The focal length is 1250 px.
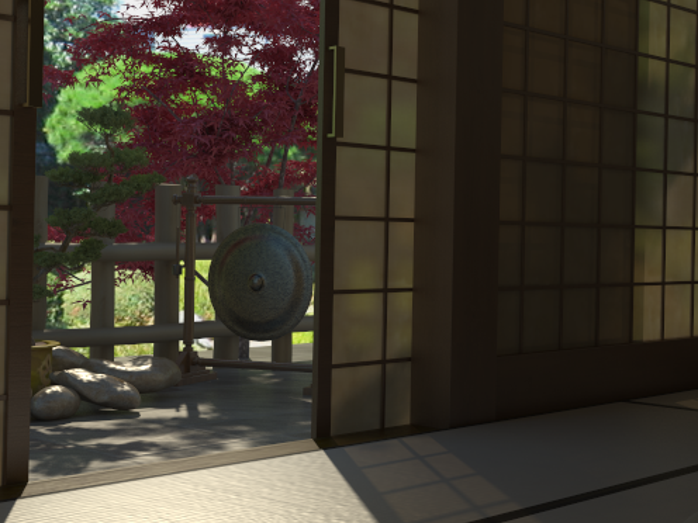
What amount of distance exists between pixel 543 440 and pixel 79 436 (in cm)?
179

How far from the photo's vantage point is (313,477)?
11.4 ft

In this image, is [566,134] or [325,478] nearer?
[325,478]

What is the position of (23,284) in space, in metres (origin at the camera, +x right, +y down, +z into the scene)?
(-0.86, 0.06, 3.44)

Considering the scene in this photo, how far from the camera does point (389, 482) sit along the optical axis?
339 cm

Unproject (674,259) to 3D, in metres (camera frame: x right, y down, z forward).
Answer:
(1.47, -0.01, 5.53)

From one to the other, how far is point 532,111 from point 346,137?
90 centimetres

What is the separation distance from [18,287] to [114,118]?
7.51 ft

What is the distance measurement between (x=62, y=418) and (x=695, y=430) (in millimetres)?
2553

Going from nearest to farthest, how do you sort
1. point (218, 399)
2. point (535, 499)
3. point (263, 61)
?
point (535, 499)
point (218, 399)
point (263, 61)

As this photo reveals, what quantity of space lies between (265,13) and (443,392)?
4.15 meters

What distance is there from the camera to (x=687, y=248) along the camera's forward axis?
5.60 metres

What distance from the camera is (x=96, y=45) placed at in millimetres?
8781

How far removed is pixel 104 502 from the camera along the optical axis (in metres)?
3.16

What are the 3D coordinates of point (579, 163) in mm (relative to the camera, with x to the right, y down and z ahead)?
(931, -396, 4984)

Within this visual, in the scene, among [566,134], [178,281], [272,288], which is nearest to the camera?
[566,134]

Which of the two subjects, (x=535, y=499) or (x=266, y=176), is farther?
(x=266, y=176)

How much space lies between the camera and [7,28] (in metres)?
3.39

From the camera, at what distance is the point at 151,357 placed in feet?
19.5

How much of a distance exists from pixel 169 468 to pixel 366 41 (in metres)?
1.60

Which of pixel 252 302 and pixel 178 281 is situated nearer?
pixel 252 302

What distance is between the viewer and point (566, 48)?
4.90 metres

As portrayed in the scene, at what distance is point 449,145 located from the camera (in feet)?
14.3
